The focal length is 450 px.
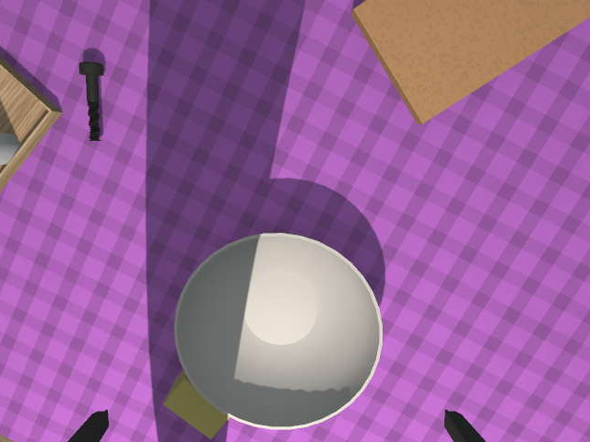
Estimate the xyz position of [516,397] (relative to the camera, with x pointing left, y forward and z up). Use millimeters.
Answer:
(-241, 509, -192)

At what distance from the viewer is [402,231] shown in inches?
18.87

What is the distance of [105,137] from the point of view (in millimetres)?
467

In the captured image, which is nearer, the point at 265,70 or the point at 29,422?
the point at 265,70

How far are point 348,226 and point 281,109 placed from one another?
0.14 meters

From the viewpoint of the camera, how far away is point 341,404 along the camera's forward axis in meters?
0.44

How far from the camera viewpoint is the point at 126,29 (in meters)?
0.45

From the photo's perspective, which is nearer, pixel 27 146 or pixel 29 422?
pixel 27 146

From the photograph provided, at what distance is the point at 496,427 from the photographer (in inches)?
20.30

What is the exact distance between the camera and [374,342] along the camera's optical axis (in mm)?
440

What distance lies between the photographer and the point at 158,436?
52.5 centimetres

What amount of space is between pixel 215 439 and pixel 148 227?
25.9 cm

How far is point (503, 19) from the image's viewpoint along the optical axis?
1.391 feet

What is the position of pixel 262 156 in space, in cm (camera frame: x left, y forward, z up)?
(3.4, 46.8, 6.7)

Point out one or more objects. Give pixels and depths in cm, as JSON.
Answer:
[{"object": "box", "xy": [459, 42], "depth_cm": 42.8}, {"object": "bolt", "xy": [92, 94], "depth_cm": 44.3}, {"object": "bowl", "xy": [278, 331], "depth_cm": 49.6}, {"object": "block", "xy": [194, 407], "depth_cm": 46.0}]

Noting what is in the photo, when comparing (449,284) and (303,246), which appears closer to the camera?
(303,246)

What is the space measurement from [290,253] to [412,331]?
15.9 centimetres

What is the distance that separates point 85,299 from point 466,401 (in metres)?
0.44
